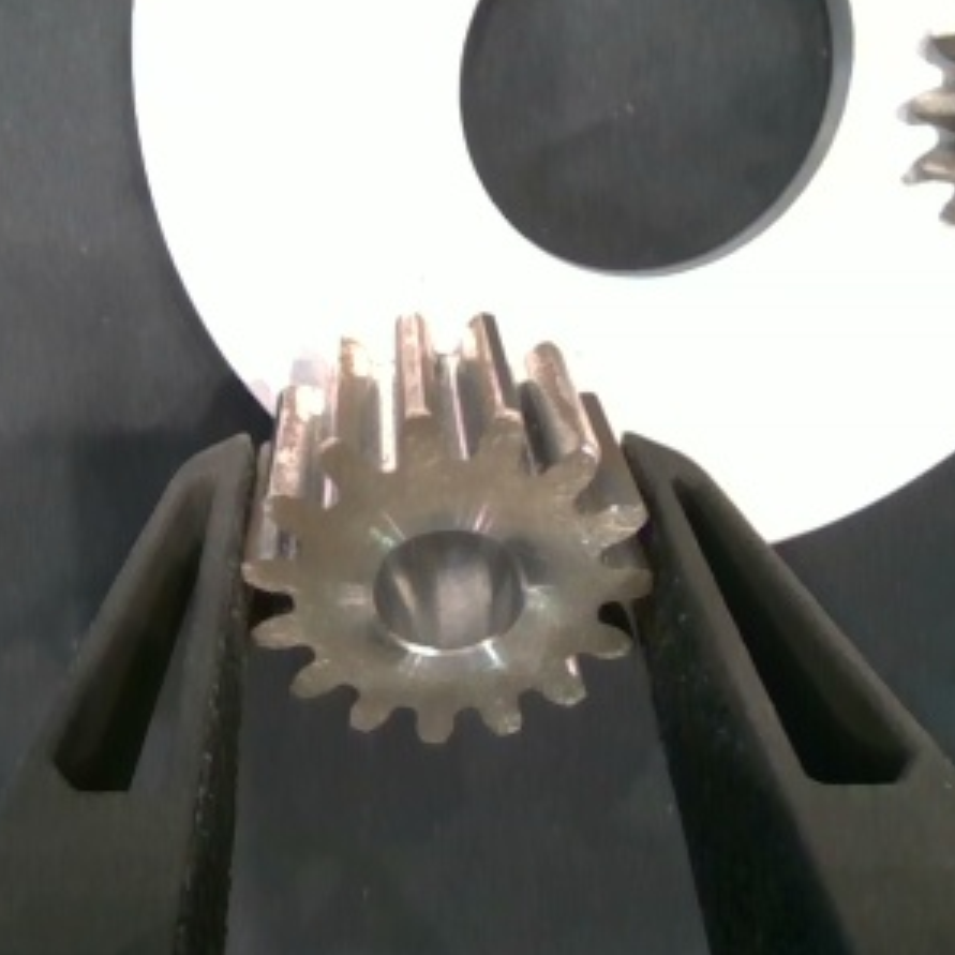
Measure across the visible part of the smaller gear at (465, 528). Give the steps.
Physical size ~ 3.8 cm
Opposite edges: (252, 528), (638, 528)
Apparent size = 638 - 252 = 386 px
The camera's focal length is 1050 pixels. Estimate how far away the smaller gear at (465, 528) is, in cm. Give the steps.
Distance = focal length * physical size / apparent size = 1050 * 3.8 / 386 = 10.3 cm
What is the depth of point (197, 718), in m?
0.080
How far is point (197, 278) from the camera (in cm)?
15.0
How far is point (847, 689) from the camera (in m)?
0.083
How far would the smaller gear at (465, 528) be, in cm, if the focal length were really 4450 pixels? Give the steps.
Distance = focal length * physical size / apparent size = 4450 * 3.8 / 386 = 43.8 cm
